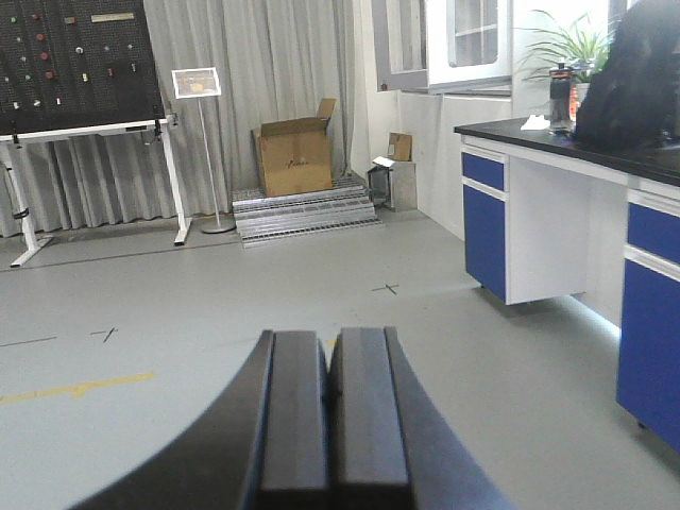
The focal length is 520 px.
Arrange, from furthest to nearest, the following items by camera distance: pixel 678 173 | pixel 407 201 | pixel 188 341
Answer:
pixel 407 201 → pixel 188 341 → pixel 678 173

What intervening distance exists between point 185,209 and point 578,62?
3085 millimetres

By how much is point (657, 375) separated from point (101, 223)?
12.817 feet

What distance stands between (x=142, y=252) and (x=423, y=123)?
210.6cm

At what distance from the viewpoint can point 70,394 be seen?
193.1 centimetres

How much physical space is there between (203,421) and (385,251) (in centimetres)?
306.7

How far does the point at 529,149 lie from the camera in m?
1.747

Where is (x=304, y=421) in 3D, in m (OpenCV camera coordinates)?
(-0.004, 0.030, 0.083)

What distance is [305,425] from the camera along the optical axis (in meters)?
0.082

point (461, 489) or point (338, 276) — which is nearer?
point (461, 489)

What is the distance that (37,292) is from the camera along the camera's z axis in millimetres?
2965

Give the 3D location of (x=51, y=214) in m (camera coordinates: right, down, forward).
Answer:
(-2.167, -0.134, 4.122)

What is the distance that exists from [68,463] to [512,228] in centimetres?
170.1

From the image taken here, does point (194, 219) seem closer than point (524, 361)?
No

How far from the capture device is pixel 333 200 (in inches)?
150.38

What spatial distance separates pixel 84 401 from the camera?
6.178 ft

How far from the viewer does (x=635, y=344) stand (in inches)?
54.60

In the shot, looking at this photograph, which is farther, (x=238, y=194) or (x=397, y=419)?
(x=238, y=194)

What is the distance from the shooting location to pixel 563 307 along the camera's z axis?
2.231m

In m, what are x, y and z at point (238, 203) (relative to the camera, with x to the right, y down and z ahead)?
(-0.654, -0.202, 3.795)

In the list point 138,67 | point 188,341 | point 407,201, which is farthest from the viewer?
point 407,201

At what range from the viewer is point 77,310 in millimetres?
2676

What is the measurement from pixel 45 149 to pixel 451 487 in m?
4.501
